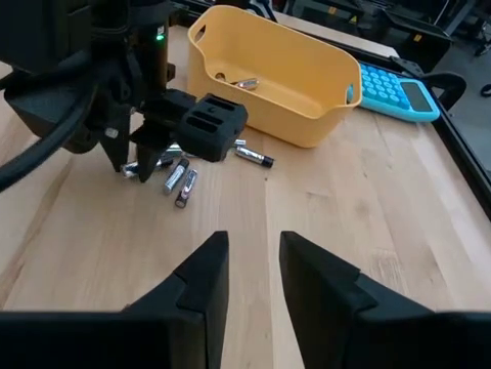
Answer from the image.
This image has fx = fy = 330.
I need to move sideways to line up with the battery at pixel (177,173), and the move is 5.6 cm to the left.
Relative to the camera, the battery at pixel (177,173) sits at a depth of 31.9 cm.
The approach depth from the fingertips to the yellow plastic tray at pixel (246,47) is about 41.4 cm.
